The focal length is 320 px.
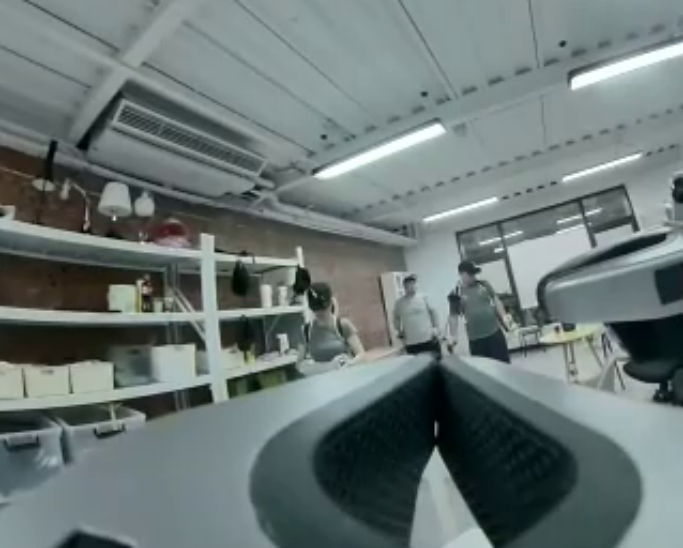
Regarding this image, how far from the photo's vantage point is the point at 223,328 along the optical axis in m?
2.988

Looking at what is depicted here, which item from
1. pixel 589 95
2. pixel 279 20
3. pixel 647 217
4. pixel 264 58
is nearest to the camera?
pixel 279 20

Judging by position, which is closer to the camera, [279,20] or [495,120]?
[279,20]

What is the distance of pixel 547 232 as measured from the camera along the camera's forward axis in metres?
4.462

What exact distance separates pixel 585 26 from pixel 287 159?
2897mm

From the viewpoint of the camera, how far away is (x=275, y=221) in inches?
156.56

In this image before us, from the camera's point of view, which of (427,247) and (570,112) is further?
(427,247)

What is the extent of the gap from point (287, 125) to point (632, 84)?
344.4 cm

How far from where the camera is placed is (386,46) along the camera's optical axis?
5.716 ft

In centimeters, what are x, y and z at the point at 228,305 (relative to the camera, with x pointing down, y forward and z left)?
(30.3, 313.3, 105.8)

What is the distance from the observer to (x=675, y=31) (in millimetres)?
1179

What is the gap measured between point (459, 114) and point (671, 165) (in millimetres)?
4326

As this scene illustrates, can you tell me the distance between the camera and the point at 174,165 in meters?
2.469

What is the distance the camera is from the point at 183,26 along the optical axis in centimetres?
149.3

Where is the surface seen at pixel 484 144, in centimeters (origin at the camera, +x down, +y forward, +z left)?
(-146.1, 321.0, -160.0)

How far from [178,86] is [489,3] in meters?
2.098

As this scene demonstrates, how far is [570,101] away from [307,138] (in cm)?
266.6

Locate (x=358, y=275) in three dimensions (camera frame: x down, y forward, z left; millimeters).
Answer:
(22, 5219, -265)

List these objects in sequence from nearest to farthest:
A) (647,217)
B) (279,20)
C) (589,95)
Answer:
(279,20)
(589,95)
(647,217)

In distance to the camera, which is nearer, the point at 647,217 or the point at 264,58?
the point at 264,58

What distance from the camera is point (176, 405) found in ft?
8.492

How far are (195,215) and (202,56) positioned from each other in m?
1.627

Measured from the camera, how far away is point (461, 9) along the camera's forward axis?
1415 millimetres
